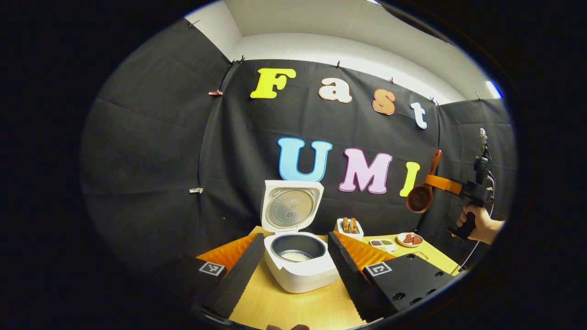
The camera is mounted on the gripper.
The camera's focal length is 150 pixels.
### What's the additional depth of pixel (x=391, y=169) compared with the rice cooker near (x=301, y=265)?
564mm

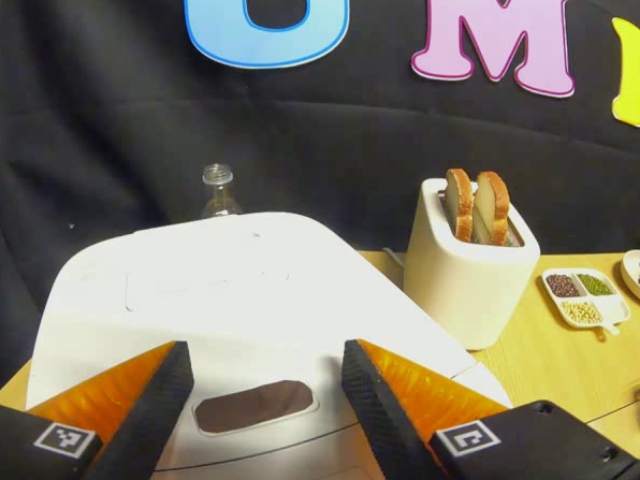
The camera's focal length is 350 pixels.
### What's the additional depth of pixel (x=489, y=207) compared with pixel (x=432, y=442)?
275mm

